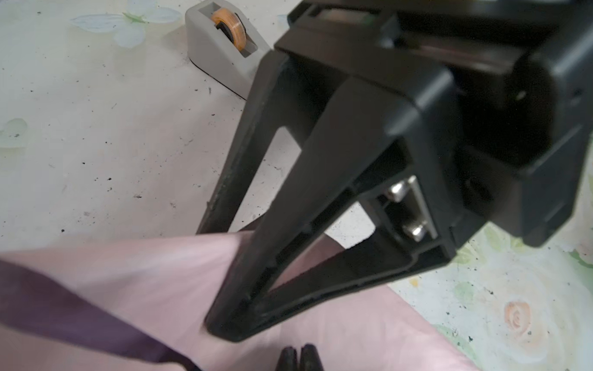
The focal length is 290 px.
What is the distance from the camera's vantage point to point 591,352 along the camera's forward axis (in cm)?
24.4

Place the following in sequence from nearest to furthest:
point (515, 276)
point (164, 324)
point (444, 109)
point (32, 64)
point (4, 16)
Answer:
point (444, 109), point (164, 324), point (515, 276), point (32, 64), point (4, 16)

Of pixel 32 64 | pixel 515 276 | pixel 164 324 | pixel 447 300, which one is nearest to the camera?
pixel 164 324

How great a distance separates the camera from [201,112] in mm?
311

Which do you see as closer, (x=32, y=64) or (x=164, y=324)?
(x=164, y=324)

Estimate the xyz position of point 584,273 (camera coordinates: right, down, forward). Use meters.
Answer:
(0.286, 0.082, 0.281)

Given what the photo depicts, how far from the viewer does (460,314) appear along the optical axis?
244mm

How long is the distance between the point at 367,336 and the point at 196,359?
0.06 m

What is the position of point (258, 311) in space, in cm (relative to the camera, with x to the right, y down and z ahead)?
(-1.2, 3.7, 9.1)

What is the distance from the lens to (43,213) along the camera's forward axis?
240 mm

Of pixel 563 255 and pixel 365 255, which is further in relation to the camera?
pixel 563 255

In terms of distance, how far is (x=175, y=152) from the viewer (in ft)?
0.93

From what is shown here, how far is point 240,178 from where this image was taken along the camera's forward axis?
10.5 centimetres

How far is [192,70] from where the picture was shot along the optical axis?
34.0 cm

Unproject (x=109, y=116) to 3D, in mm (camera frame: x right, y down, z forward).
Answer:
(-186, -63, 294)

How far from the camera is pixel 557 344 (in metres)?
0.24

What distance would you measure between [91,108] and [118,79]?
0.142 ft

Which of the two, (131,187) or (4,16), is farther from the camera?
(4,16)

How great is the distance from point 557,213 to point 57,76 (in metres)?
0.41

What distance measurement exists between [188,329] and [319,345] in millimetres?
43

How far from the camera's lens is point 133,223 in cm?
24.5

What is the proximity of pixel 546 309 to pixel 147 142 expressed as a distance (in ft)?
1.32
